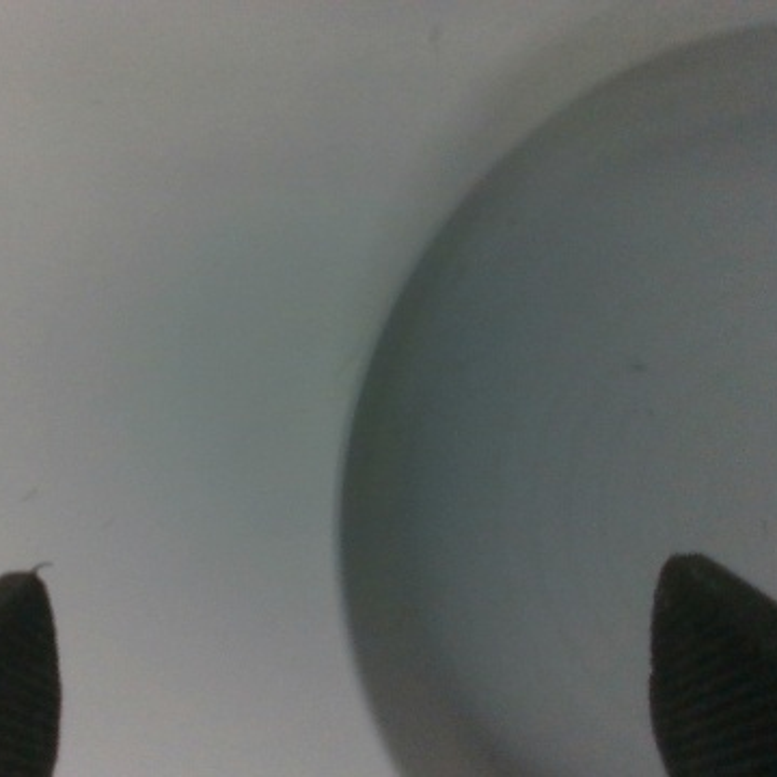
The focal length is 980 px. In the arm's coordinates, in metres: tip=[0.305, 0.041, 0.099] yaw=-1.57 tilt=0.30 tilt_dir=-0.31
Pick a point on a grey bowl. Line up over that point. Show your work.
Grey bowl: pixel (709, 367)
Going straight down, the gripper lands at: (306, 514)
Error right in the image ≈ 0.080 m
Error up in the image ≈ 0.027 m
Image right, in the arm's axes = (cos(yaw), sin(yaw)) = (cos(-1.57), sin(-1.57)) = (0.001, -1.000)
Image up, in the arm's axes = (-sin(yaw), cos(yaw)) = (1.000, 0.001)
Move = error right × image right + error up × image up = 0.080 × (0.001, -1.000) + 0.027 × (1.000, 0.001) = (0.027, -0.080) m
Goal = tip + move = (0.305, 0.041) + (0.027, -0.080) = (0.332, -0.039) m
Distance to move = √(0.027² + (-0.080)²) = 0.084 m
Already lined up (within 0.02 m)? 0.084 ≥ 0.02, so no
